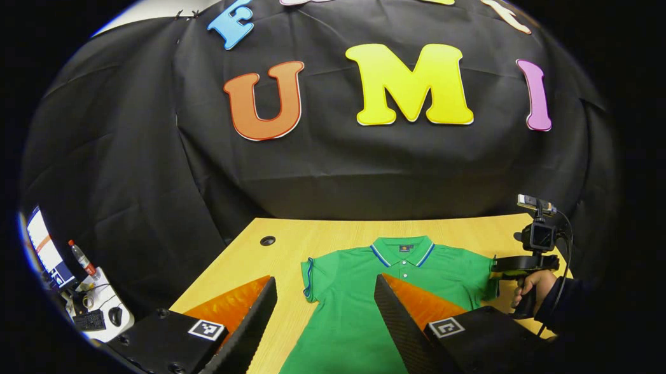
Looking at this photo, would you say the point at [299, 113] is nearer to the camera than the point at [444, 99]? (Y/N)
N
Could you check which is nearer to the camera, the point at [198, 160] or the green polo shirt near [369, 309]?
green polo shirt near [369, 309]
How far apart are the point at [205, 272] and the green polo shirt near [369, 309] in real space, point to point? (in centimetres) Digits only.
47.7
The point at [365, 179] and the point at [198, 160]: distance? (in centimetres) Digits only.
64.3
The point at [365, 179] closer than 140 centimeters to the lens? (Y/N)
Y
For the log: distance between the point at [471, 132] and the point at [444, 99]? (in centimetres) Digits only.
12.9
